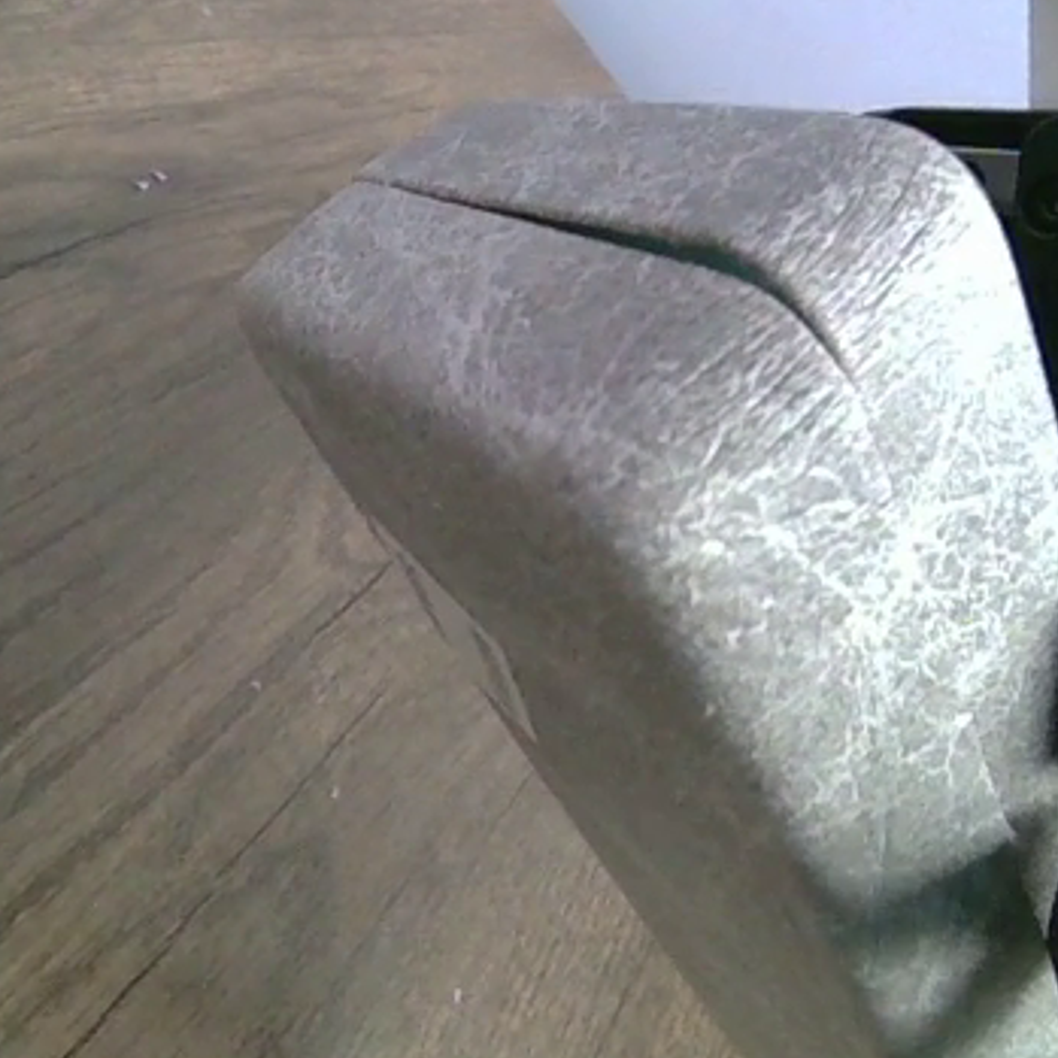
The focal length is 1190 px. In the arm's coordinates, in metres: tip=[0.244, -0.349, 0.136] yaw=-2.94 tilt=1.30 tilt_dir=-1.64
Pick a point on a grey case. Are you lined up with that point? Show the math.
Grey case: at (674, 386)
Spot straight below the gripper: (507, 897)
Offset right in the picture ≈ -0.024 m (as if seen from straight overhead; perspective puts the point's pixel right of the landing spot)
Offset up in the picture ≈ 0.010 m
Picture right, in the arm's axes = (cos(yaw), sin(yaw)) = (cos(-2.94), sin(-2.94)) = (-0.980, -0.200)
Picture up, in the arm's axes = (-sin(yaw), cos(yaw)) = (0.200, -0.980)
Move = offset right · picture right + offset up · picture up = -0.024 · (-0.980, -0.200) + 0.010 · (0.200, -0.980) = (0.026, -0.005) m
Target = tip + move = (0.244, -0.349) + (0.026, -0.005) = (0.270, -0.354) m
Length of the move = √(0.026² + (-0.005)²) = 0.026 m
Lined up (within 0.02 m)? 0.026 ≥ 0.02, so no
